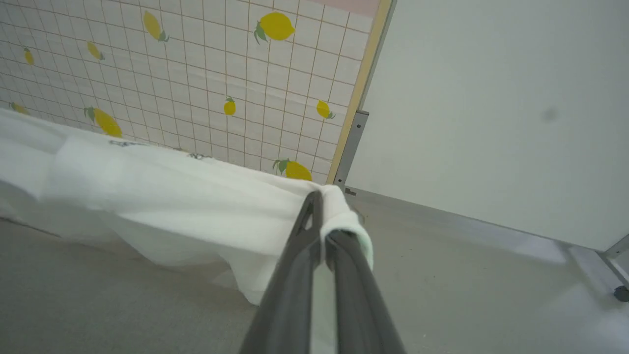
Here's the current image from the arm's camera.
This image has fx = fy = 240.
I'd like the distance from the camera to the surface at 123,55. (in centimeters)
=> Estimated at 57.6 cm.
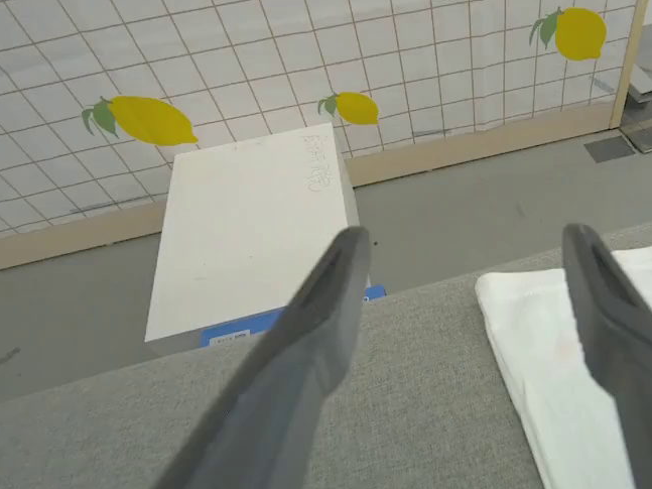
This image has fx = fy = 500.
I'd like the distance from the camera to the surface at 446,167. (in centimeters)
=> Estimated at 81.8 cm.
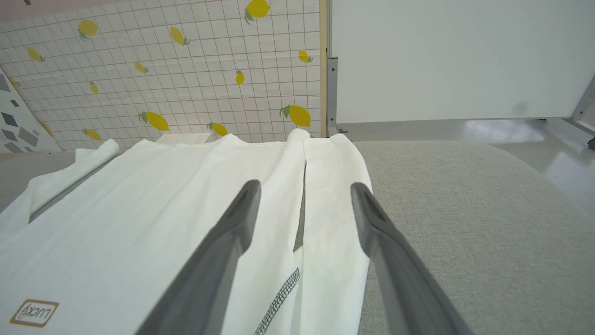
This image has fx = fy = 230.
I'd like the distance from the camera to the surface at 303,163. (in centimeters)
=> Estimated at 34.4 cm.
